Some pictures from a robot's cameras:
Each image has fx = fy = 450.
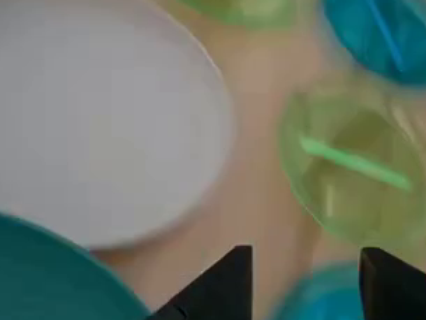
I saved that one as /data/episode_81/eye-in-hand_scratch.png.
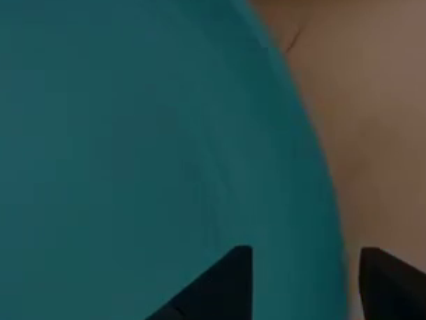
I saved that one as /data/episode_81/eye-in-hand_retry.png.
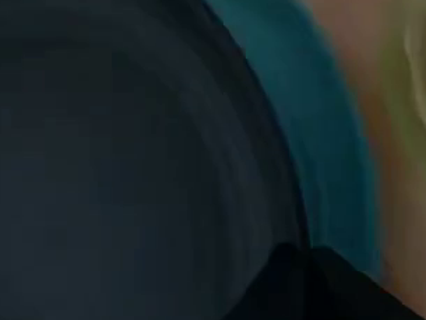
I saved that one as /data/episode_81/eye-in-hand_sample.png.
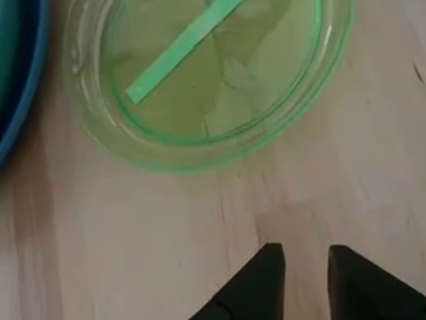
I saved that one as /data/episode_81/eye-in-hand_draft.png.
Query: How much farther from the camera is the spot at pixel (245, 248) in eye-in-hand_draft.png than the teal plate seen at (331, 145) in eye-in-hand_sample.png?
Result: 3.4 cm.
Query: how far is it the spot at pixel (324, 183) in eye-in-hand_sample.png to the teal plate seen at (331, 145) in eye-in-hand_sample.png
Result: 1.4 cm.
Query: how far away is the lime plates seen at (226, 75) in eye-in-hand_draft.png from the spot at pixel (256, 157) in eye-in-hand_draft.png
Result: 4.5 cm.
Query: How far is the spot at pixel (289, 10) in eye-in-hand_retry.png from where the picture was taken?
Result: 13.0 cm.
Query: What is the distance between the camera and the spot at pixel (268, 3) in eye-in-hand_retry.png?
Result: 13.1 cm.
